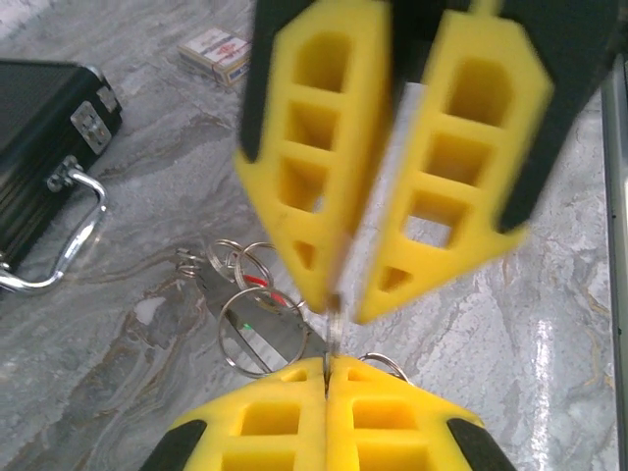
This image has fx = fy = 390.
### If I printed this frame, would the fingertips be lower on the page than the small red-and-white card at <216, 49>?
yes

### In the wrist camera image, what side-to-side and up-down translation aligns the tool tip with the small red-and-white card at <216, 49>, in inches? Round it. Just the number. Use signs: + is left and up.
+5, +3

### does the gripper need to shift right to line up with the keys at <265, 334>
no

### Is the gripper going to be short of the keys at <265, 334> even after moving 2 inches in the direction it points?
yes

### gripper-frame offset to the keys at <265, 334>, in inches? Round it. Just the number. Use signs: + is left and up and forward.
+1, -4, +5

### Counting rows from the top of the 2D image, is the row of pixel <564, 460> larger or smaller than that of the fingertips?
larger

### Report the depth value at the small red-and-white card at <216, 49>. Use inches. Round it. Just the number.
16

